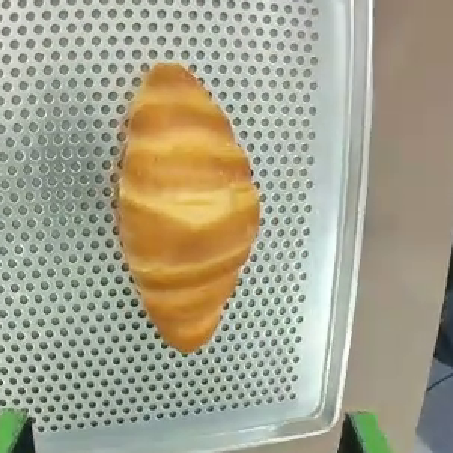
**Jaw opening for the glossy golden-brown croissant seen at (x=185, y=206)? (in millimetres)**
67 millimetres

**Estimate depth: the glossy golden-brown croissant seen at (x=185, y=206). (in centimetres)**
23.8 centimetres

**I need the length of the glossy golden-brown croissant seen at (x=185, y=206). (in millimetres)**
142 millimetres

